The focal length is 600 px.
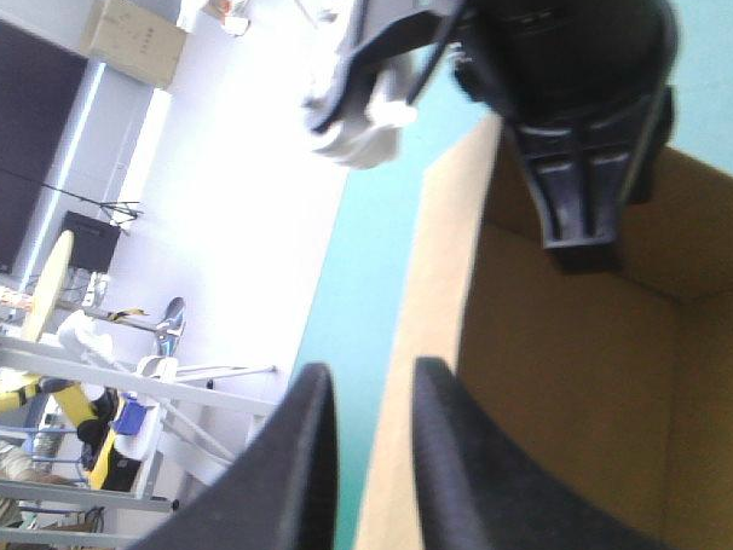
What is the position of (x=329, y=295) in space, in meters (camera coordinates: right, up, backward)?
(-0.041, -0.023, -0.658)

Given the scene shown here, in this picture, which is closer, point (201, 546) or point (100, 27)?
point (201, 546)

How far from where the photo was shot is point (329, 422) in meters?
0.108

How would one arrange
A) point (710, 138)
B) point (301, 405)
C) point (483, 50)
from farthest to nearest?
point (710, 138) > point (483, 50) > point (301, 405)

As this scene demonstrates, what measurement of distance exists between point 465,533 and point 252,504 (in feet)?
0.081

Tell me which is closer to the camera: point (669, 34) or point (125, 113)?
point (669, 34)

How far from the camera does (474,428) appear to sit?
89mm

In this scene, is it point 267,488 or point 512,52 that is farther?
point 512,52

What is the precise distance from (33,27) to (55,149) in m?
0.831

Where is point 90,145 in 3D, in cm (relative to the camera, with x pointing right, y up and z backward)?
(-196.6, 92.4, -424.7)

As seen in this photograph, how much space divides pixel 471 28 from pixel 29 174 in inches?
171.86

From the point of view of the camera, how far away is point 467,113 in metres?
0.557

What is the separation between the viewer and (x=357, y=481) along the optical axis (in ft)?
1.758

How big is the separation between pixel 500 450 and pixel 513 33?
0.125 metres

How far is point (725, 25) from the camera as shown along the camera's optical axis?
1.242 feet

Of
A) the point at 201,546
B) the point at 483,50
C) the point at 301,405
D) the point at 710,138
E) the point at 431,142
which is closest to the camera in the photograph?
the point at 201,546

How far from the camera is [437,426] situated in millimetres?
91

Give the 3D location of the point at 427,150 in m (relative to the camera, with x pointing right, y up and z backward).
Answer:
(0.061, 0.124, -0.589)

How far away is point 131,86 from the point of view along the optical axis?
447.1 centimetres

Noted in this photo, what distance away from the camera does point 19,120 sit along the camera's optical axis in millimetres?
3860

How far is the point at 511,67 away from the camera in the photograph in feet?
0.578

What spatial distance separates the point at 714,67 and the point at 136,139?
4584mm
